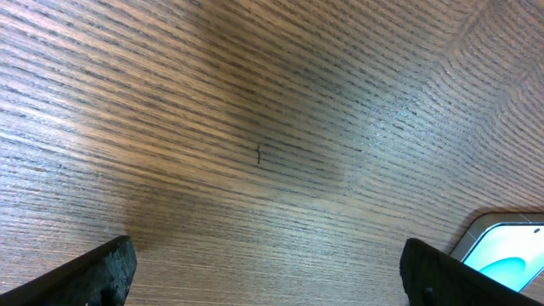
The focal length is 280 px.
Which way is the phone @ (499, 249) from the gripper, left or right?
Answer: right
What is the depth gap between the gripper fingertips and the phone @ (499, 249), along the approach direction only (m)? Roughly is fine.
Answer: about 0.04 meters
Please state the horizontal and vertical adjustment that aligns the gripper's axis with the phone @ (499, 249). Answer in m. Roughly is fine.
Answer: right 0.12 meters, then down 0.04 meters
